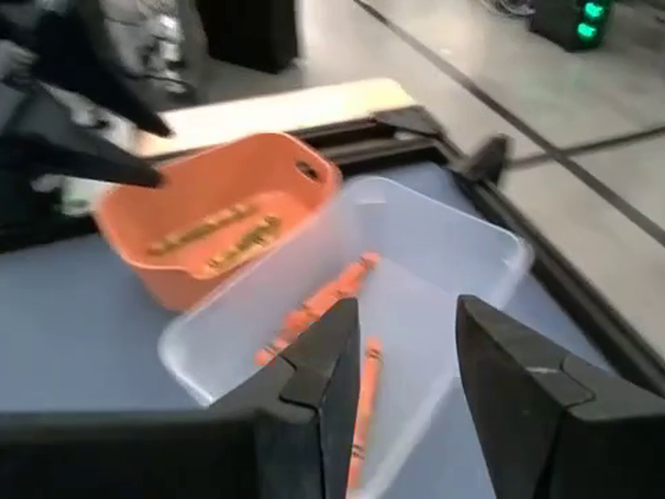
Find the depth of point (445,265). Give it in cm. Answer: ~32.3 cm
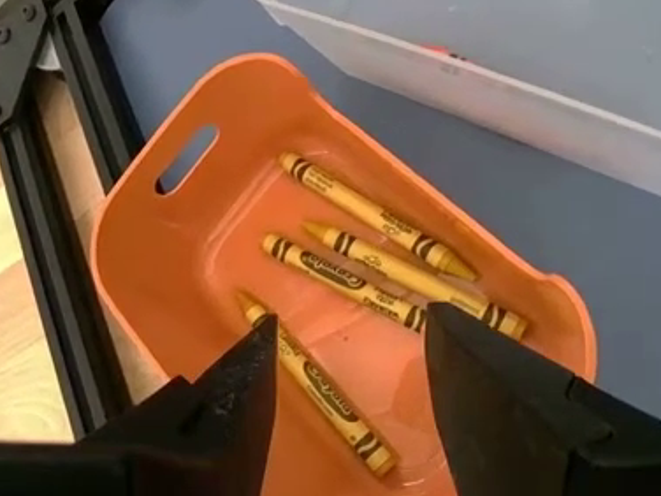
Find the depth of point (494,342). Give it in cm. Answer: ~8.9 cm
